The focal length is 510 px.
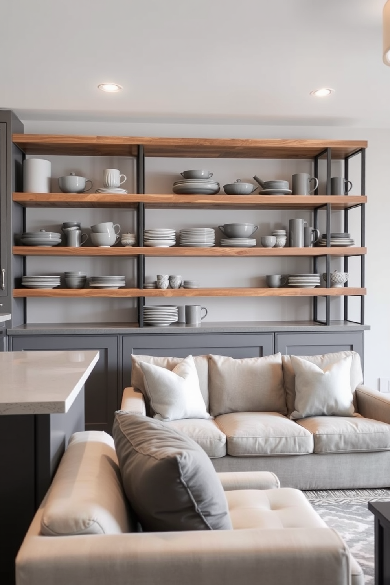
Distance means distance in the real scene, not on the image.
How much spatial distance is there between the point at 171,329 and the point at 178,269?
0.65 metres

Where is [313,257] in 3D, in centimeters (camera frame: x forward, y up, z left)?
(420, 28, -97)

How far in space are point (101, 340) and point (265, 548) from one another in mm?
2634

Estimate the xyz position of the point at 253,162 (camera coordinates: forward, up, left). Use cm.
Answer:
(416, 105, -48)

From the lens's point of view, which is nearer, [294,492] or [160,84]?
[294,492]

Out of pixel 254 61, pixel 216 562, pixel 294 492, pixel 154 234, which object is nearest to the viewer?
pixel 216 562

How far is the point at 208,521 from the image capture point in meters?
1.25

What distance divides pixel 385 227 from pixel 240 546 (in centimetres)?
358

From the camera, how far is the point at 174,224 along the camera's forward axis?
4.09 m

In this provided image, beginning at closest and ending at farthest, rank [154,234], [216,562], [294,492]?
[216,562] → [294,492] → [154,234]

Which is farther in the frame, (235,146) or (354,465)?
(235,146)

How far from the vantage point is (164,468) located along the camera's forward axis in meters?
1.21

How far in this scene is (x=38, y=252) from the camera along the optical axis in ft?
11.9

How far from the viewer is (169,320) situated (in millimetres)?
3723

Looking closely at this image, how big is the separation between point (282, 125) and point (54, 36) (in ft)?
6.99

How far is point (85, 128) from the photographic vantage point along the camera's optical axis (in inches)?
157

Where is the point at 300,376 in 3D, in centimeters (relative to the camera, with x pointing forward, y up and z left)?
(314, -52, -65)

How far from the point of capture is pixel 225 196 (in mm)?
3744

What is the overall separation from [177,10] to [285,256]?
7.11ft

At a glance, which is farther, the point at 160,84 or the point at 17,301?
the point at 17,301

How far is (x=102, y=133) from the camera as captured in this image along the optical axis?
3998mm

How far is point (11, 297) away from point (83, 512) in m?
2.69

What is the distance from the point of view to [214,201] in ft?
12.2
